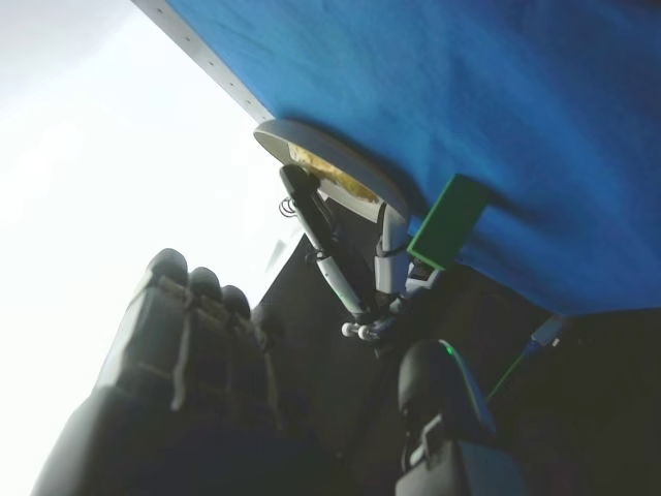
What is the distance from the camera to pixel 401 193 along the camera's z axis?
1.032ft

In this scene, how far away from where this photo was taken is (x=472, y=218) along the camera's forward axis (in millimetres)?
205
